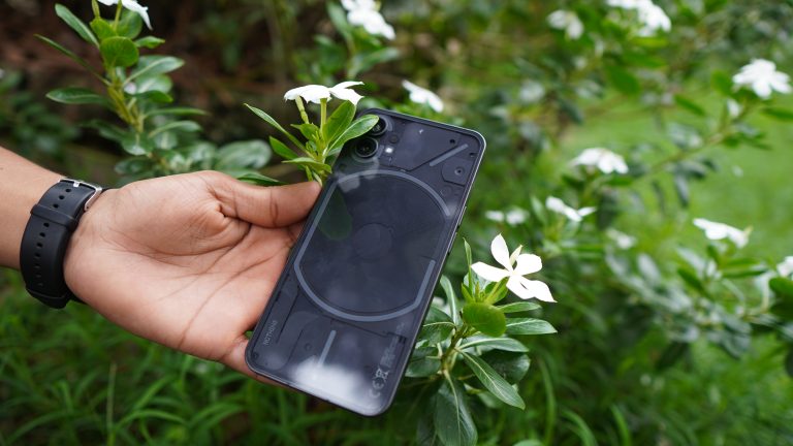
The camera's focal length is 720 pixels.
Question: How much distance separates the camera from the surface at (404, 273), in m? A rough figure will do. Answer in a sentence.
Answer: From the lens, the surface at (404, 273) is about 0.38m away.

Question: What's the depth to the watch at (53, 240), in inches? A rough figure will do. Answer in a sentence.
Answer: The estimated depth of the watch at (53, 240) from the camera is 16in.

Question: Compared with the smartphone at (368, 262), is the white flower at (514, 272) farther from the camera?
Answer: No

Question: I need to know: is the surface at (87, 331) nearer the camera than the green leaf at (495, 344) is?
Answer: No

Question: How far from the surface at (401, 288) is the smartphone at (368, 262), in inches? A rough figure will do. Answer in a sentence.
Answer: A straight line from the smartphone at (368, 262) to the surface at (401, 288) would be 1in long.

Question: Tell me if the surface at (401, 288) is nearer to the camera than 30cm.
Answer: No

